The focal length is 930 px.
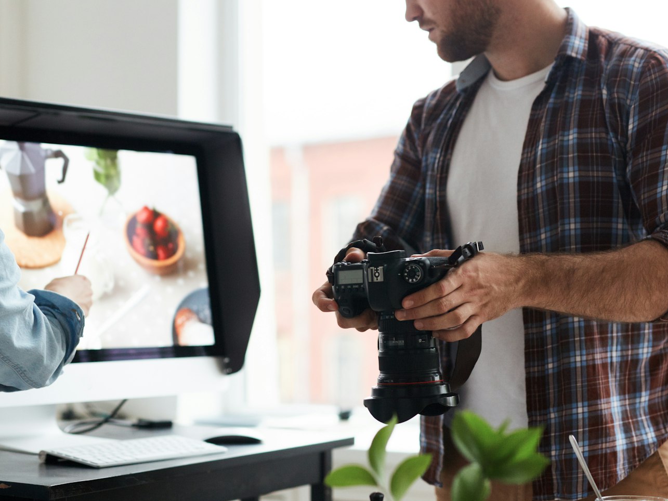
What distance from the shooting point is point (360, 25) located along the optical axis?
2.67 m

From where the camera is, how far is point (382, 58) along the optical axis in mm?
2634

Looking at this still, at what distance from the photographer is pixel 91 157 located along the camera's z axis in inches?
66.4

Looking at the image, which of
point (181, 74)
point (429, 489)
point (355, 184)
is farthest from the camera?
point (355, 184)

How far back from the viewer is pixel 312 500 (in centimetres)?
180

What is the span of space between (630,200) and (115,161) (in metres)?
0.91

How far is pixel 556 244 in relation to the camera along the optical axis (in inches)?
55.1

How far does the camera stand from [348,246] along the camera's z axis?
137 centimetres

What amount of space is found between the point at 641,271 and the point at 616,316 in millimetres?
68

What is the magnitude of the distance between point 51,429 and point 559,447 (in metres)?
0.92

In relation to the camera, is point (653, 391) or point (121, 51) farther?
point (121, 51)

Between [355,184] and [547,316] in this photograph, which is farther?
[355,184]

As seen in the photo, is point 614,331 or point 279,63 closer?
point 614,331

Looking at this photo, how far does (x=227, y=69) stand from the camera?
2.68m

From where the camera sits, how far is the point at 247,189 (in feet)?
6.19

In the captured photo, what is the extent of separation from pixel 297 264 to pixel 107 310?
1286 mm

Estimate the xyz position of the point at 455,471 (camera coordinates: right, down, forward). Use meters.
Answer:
(0.19, 0.35, 1.48)

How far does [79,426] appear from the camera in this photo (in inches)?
72.6

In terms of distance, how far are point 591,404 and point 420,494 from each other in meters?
0.86

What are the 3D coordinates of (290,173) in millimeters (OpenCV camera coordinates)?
(-139, -243, 2948)

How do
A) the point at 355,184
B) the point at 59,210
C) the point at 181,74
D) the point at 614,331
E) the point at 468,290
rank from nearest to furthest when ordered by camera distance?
the point at 468,290
the point at 614,331
the point at 59,210
the point at 181,74
the point at 355,184

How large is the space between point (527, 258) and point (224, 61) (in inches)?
66.0

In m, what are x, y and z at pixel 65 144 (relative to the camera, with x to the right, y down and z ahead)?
(-0.48, -0.19, 1.65)
